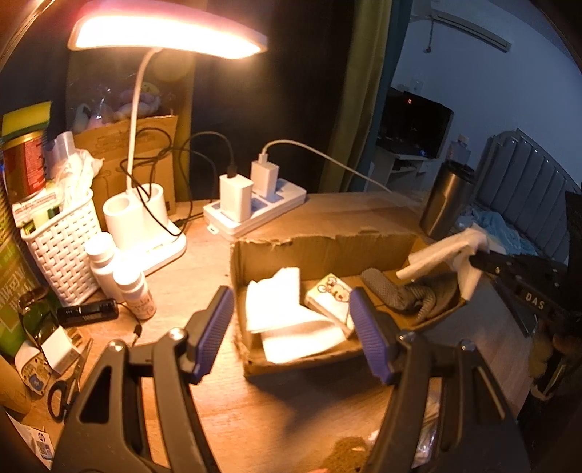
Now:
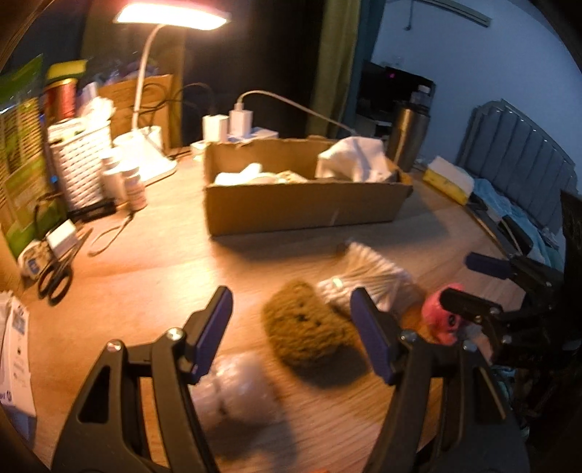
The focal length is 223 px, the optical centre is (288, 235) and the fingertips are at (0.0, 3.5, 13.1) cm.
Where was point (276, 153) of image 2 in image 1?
[320, 254]
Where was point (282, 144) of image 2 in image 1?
[328, 241]
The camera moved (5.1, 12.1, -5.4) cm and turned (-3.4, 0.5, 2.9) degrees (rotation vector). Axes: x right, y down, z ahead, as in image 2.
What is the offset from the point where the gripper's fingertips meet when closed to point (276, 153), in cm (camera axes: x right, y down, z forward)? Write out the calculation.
Same point in image 1: (320, 254)
Lens distortion: small
With the camera's turn undone = (320, 254) rotated by (3.4, -0.5, -2.9) degrees = (319, 239)
Disparity in y = 239 − 153 = 86 px
Pixels from centre = 239 − 235 = 4 px
Depth = (focal length × move down − pixels from centre × move ahead) / disparity = (223 × 12.1 − 4 × (-5.4)) / 86 = (2698.3 − (-21.6)) / 86 = 2719.9 / 86 = 31.6 cm
Right of the camera ≈ -1.8 cm
Down from the camera ≈ -12.1 cm
From the fingertips = (right, down, depth) − fingertips = (-1.8, -12.1, 31.6) − (0.0, 3.5, 13.1) = (-1.8, -15.6, 18.5) cm
Between the fingers? no
